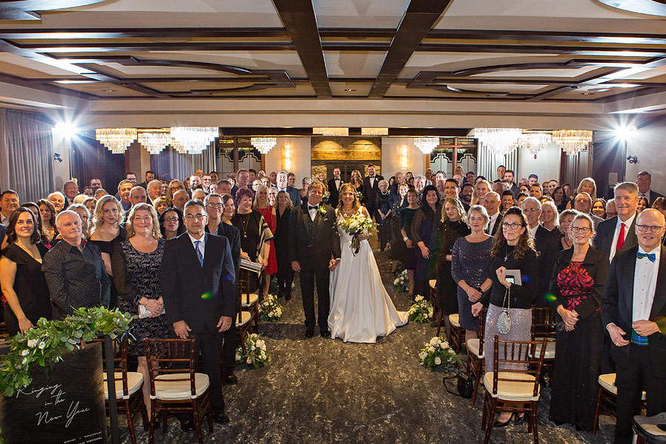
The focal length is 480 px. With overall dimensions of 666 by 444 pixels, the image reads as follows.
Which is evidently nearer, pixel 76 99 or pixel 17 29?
pixel 17 29

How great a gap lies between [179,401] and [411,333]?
338cm

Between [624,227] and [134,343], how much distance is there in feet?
15.0

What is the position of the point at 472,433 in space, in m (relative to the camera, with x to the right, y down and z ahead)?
(1.17, 1.77, 3.95)

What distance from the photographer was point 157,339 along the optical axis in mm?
3829

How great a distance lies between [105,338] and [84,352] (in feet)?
0.53

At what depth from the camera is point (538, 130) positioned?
11042 mm

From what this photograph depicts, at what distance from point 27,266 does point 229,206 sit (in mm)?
2517

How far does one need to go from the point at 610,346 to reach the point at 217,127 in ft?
31.7

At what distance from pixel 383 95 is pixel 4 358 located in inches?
318

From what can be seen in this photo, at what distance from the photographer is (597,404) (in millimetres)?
3814

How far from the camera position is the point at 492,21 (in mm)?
4557

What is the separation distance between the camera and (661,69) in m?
6.65

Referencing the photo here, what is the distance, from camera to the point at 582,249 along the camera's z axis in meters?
3.80

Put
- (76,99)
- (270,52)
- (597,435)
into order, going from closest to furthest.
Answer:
(597,435)
(270,52)
(76,99)

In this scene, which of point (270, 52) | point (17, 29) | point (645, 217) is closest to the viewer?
point (645, 217)

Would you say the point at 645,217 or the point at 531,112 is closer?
the point at 645,217

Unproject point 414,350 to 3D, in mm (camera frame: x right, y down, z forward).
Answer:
(999, 1556, 5794)

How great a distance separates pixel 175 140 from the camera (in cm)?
1171

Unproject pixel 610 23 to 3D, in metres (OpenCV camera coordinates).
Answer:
(2.75, -1.96, 4.63)

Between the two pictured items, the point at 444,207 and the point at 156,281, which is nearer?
the point at 156,281

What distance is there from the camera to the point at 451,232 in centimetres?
583

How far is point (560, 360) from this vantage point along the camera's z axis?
3.96m
